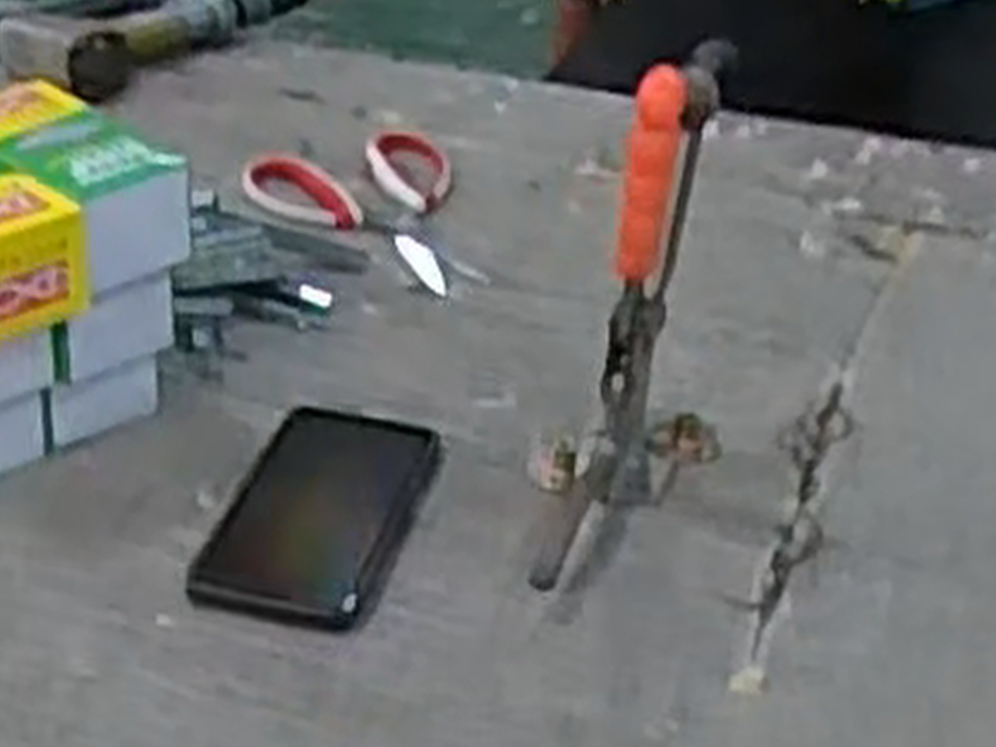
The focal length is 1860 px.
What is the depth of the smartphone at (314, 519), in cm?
86.4
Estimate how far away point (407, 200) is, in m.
1.099
